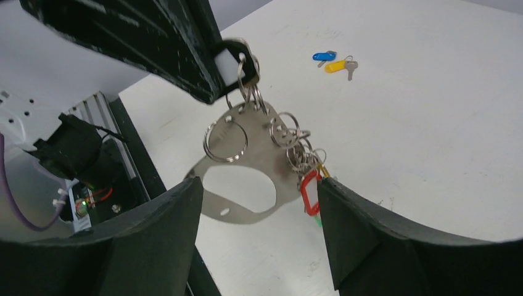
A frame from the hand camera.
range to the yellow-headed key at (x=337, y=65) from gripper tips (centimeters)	44.8
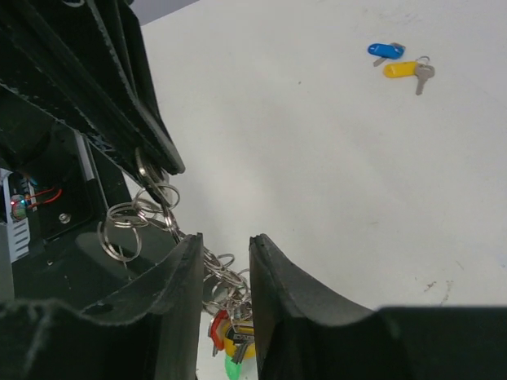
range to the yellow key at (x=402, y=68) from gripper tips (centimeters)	43.5
